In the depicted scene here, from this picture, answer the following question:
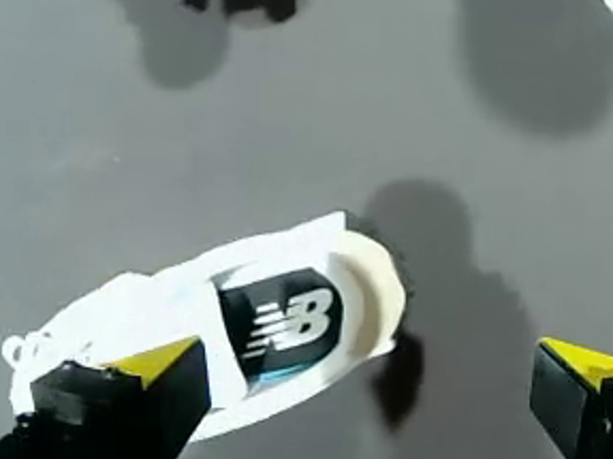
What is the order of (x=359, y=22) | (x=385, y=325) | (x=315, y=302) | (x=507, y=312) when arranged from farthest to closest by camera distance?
(x=359, y=22) → (x=507, y=312) → (x=315, y=302) → (x=385, y=325)

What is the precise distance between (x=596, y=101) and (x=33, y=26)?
1.625 ft

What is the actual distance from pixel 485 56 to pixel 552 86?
0.179 feet

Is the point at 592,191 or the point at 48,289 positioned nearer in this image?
the point at 592,191

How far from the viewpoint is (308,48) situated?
305 mm

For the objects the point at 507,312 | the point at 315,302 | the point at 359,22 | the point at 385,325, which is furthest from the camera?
the point at 359,22

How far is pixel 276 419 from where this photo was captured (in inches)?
11.36

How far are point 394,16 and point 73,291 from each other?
1.040 feet

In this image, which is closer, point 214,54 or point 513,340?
point 513,340

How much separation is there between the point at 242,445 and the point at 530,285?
0.226 meters

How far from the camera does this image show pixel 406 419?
27.8 cm

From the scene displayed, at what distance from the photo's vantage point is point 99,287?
1.020ft

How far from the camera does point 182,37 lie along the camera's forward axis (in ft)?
1.046

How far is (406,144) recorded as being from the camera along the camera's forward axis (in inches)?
11.48

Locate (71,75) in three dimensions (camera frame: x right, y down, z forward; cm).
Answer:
(-20.4, -12.0, 33.0)

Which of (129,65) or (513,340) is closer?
(513,340)

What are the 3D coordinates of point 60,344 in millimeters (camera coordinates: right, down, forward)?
(-158, 75, 251)

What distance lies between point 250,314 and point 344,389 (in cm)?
8.3

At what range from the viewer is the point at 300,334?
25.0 cm

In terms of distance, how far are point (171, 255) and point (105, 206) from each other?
6.6cm

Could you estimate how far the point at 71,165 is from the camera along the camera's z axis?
1.056 feet

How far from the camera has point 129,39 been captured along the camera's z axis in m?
0.325

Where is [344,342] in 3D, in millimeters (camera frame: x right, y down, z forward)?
(16, 50, 196)
